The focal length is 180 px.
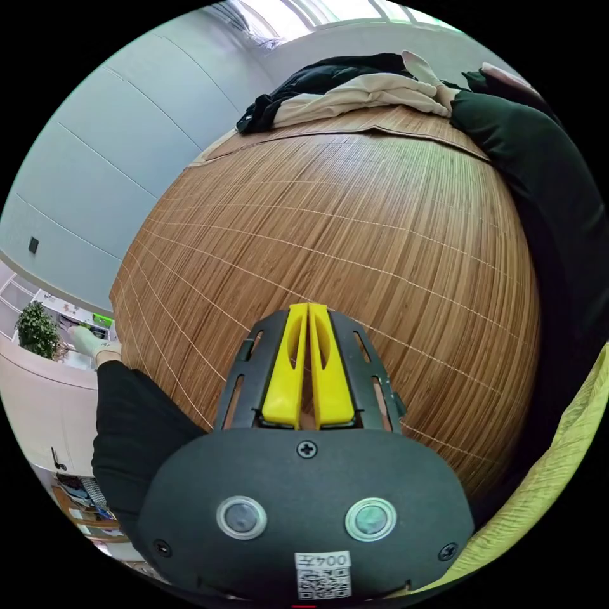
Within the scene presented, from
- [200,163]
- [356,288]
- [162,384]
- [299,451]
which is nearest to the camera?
[299,451]

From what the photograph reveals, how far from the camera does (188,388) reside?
0.247 meters

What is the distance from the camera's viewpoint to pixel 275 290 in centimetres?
24.0

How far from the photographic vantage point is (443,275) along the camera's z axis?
0.553 feet

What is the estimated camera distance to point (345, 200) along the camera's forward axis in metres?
0.243

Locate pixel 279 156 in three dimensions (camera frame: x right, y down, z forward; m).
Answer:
(-0.076, -0.401, 0.368)

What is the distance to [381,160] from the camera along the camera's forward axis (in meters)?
0.244

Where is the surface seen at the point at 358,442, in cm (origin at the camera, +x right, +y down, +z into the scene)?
(1.6, 4.2, 4.6)

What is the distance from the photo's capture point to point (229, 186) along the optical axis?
40.5 cm

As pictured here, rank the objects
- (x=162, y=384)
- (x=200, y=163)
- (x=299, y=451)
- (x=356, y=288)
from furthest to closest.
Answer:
1. (x=200, y=163)
2. (x=162, y=384)
3. (x=356, y=288)
4. (x=299, y=451)

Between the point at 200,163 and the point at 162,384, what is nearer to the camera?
the point at 162,384

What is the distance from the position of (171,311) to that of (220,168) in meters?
0.582

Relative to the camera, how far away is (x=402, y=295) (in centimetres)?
18.1

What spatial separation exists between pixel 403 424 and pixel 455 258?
0.197m

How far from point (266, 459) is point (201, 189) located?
76.6 centimetres

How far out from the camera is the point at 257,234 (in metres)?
0.287

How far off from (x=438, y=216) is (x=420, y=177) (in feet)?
0.289

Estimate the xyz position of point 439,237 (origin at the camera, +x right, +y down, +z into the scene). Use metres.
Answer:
(0.165, -0.089, 0.179)

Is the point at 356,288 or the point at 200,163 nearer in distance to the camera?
the point at 356,288

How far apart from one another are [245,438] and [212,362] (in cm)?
23.7

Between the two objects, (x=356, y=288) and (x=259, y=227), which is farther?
(x=259, y=227)

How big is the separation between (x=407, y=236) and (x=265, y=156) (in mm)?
476

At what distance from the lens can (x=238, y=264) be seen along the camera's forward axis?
0.282 m
